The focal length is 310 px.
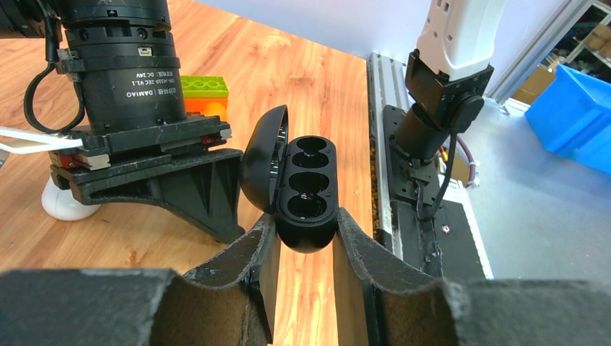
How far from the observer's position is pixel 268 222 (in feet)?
0.373

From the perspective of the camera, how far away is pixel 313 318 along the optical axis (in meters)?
0.080

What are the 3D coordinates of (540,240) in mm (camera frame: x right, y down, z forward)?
(301, 85, 405)

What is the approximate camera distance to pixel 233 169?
230 mm

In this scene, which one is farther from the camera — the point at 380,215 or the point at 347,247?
the point at 380,215

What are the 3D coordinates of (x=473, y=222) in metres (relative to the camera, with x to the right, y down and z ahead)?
(0.203, 0.058, 0.386)

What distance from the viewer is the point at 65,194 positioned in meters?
0.235

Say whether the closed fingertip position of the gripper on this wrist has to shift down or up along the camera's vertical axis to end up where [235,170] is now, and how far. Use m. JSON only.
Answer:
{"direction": "up", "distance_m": 0.021}

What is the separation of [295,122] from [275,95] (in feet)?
0.199

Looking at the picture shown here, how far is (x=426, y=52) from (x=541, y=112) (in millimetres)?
455

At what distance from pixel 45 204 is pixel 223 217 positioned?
0.442ft

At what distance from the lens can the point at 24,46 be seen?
363 mm

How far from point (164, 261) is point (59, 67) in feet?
0.498

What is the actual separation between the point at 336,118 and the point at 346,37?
0.280 m

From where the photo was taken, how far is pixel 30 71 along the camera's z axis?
339 mm

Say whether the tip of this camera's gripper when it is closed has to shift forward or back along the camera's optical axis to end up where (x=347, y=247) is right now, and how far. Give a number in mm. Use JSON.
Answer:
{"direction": "back", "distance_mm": 55}

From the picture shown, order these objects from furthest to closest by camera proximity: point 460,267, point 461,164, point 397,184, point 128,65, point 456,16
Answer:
point 461,164, point 397,184, point 460,267, point 456,16, point 128,65

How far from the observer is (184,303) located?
34 millimetres

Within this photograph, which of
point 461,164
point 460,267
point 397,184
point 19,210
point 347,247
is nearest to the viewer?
point 347,247

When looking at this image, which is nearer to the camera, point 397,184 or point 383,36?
point 397,184

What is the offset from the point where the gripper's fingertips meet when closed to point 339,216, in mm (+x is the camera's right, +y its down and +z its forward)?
(12, -2, -30)

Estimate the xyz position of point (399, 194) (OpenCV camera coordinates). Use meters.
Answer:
(0.107, 0.022, 0.376)

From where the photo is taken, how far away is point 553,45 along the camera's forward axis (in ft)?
1.970

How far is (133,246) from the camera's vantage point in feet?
0.814

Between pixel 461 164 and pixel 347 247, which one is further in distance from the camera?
pixel 461 164

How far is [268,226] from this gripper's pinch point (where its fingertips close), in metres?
0.042

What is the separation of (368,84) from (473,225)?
1.063 feet
